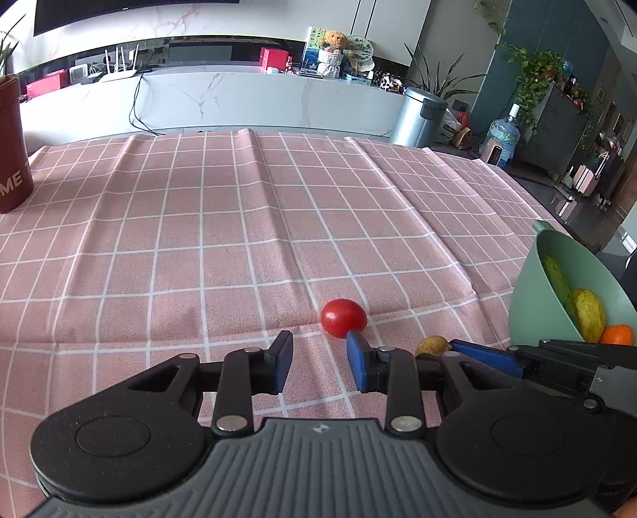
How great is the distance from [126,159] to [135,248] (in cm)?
17.4

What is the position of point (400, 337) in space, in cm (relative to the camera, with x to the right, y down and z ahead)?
(5.8, 5.2, 20.6)

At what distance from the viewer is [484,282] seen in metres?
0.273

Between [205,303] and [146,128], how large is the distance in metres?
1.498

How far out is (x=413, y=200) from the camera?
35.5cm

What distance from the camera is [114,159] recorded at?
29.5cm

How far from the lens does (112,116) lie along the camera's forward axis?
1081 millimetres

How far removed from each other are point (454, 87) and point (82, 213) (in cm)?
230.7

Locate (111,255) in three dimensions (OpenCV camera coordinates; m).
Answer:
(-0.168, -0.009, 0.197)

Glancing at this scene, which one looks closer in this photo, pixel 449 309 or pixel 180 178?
pixel 449 309

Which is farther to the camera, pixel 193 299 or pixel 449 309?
pixel 449 309

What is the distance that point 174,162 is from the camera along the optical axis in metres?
0.308

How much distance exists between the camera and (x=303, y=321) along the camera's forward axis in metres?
0.197

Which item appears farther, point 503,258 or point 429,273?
point 503,258

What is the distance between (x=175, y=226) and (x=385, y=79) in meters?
1.793

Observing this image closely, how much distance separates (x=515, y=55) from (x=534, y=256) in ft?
8.269

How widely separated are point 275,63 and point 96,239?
5.110 feet

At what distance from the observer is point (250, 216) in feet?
0.868

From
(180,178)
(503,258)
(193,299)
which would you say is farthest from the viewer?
(503,258)

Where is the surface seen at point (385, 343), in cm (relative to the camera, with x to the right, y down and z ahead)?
(4.6, 5.4, 20.0)

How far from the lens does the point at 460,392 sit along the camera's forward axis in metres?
0.067

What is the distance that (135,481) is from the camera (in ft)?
0.120

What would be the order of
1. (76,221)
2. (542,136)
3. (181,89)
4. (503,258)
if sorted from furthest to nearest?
(542,136) > (181,89) > (503,258) > (76,221)
